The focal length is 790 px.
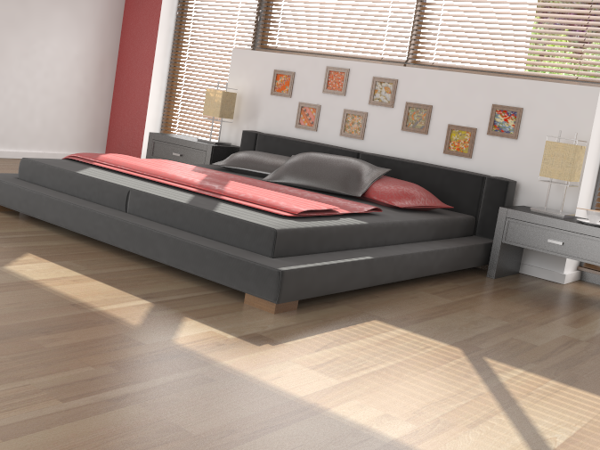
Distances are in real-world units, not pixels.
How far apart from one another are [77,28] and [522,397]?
551 cm

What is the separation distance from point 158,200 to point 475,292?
1.76 meters

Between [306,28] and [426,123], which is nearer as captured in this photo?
[426,123]

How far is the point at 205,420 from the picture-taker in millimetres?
2082

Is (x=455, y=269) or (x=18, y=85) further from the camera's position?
(x=18, y=85)

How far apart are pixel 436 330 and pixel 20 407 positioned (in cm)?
190

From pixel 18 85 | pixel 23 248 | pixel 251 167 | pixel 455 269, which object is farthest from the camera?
pixel 18 85

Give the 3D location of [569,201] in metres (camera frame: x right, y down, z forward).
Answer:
(1.63, -0.14, 4.92)

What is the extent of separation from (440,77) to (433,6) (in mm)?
694

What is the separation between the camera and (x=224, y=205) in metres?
3.78

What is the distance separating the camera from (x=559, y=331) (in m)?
3.72

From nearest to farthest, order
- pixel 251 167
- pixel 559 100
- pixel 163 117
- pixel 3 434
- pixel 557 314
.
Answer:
pixel 3 434, pixel 557 314, pixel 559 100, pixel 251 167, pixel 163 117

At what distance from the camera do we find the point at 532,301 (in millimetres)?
4289

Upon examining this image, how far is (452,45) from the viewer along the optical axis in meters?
5.60

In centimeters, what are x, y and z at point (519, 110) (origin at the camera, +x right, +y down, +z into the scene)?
(138, -72, 506)

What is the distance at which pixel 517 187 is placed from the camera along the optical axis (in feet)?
16.7

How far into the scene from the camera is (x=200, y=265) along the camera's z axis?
337cm

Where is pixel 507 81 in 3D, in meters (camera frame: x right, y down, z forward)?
(1.32, -0.92, 5.10)

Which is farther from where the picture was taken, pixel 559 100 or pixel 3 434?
pixel 559 100

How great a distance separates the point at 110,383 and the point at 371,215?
2.33 meters

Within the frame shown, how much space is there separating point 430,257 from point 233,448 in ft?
8.02

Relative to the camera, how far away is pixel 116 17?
7211mm

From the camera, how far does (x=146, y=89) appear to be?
7.12m
